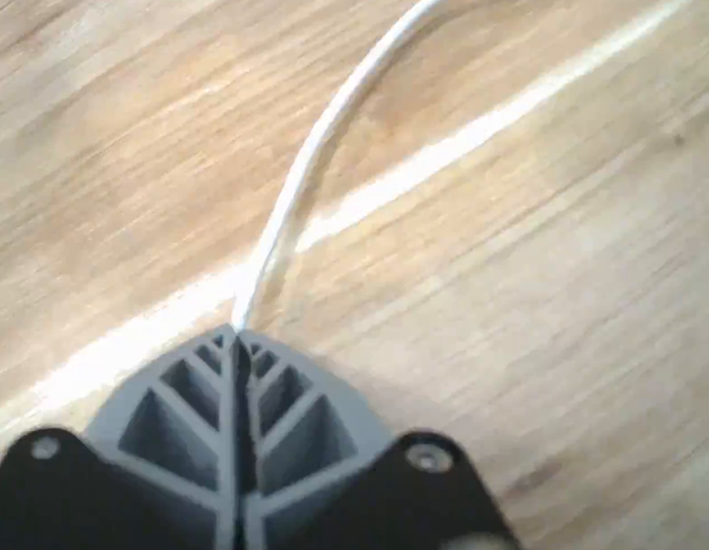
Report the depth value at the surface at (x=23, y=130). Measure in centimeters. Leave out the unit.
16.6
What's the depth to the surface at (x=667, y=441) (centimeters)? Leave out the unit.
11.7
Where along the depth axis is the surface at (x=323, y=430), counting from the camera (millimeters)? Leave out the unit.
95
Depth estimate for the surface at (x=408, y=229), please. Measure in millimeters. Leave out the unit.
138
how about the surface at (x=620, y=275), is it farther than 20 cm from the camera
No.
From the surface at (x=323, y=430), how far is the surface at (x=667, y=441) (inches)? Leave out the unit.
2.9
